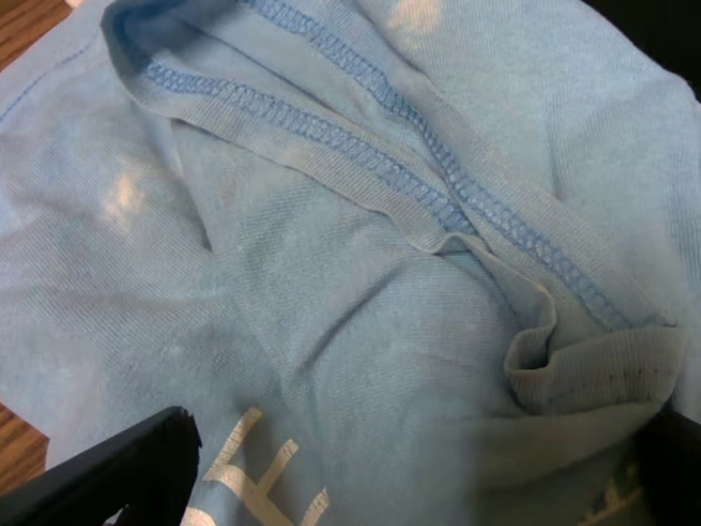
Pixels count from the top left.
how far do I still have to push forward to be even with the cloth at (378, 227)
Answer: About 3.9 cm.
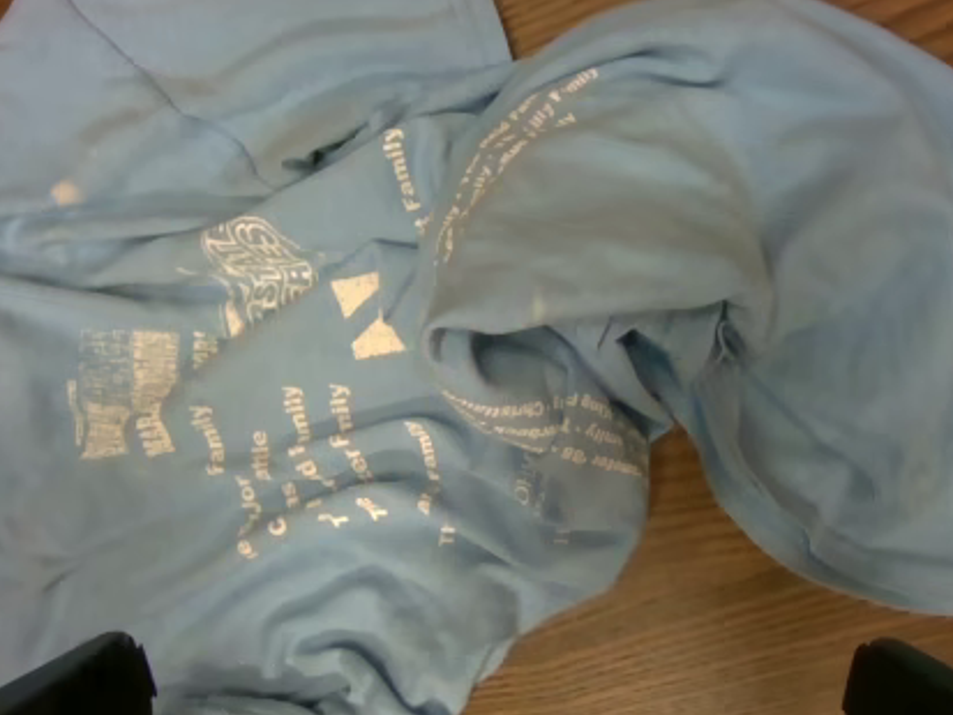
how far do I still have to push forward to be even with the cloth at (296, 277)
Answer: About 25.0 cm.
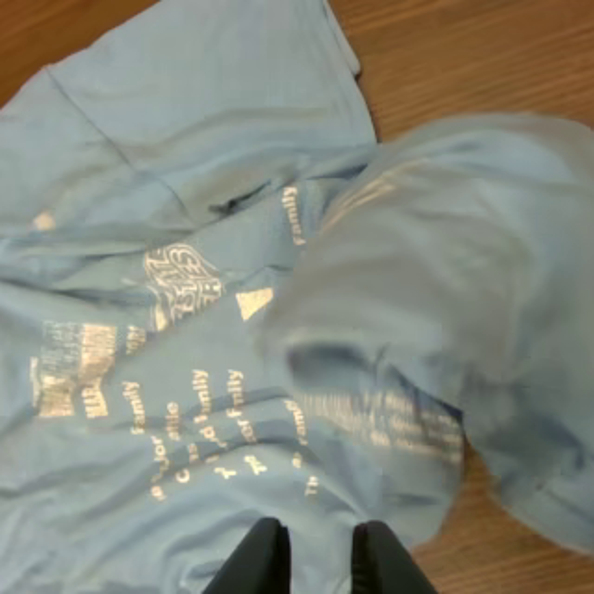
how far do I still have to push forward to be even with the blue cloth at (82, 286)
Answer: About 28.5 cm.
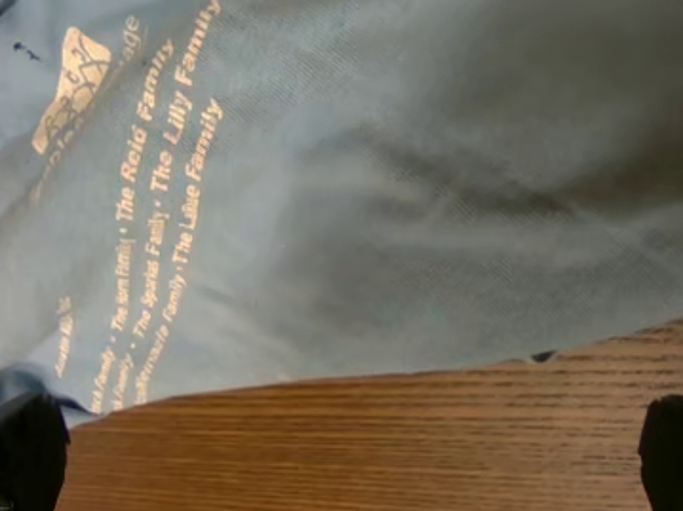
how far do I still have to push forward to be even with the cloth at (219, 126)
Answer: About 7.8 cm.
